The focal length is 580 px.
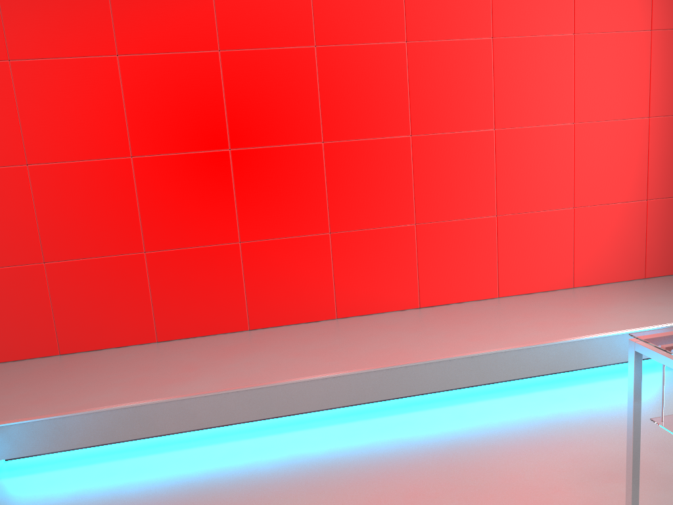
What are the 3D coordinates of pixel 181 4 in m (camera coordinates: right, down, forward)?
(-0.78, -1.24, 2.91)

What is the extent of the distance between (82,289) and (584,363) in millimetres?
2552

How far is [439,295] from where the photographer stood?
3447 millimetres

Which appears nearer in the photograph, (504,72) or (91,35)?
(91,35)

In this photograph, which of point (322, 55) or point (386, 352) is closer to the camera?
point (386, 352)

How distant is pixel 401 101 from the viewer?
321 centimetres

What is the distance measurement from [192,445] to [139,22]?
204 cm

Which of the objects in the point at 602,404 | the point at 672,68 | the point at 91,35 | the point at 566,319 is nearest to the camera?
the point at 602,404

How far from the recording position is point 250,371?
2669mm

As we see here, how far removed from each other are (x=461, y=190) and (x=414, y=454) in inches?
63.1

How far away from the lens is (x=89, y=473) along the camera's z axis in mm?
2379

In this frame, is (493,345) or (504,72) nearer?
(493,345)

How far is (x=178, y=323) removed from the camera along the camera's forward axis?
318 cm

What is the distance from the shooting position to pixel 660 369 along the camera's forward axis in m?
2.94

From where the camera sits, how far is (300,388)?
8.29ft

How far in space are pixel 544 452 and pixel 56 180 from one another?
2588mm

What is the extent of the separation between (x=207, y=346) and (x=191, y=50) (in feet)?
4.99

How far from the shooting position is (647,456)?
2.20 metres

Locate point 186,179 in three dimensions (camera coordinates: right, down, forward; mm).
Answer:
(-788, -381, 3059)

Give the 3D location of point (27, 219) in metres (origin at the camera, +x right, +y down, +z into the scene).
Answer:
(-1.56, -0.17, 2.94)

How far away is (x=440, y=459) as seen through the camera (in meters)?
2.28

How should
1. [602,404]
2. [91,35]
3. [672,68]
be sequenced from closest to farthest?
[602,404], [91,35], [672,68]

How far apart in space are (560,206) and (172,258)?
2278mm
